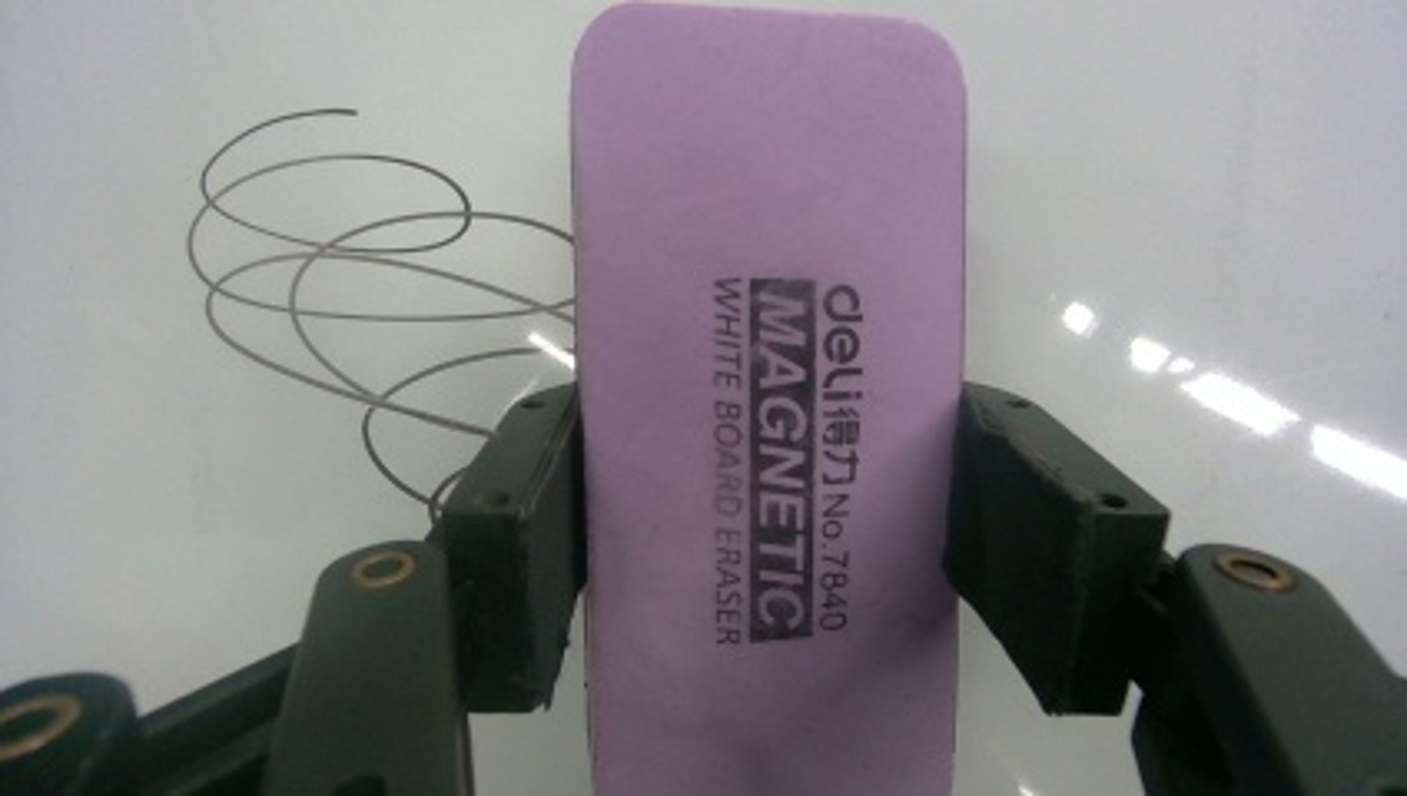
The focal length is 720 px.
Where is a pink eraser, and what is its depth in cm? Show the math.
Pixel: (768, 124)
Edge pixels: (582, 399), (957, 399)
Size in pixels = 957 - 582 = 375 px
True size ~ 4.8 cm
Distance from the camera = focal length * true size / size in pixels = 720 * 4.8 / 375 = 9.2 cm
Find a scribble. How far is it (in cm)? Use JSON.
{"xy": [310, 253], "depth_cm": 16.1}
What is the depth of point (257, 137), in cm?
16.7
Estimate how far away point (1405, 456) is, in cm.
14.8
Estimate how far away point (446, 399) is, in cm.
15.4
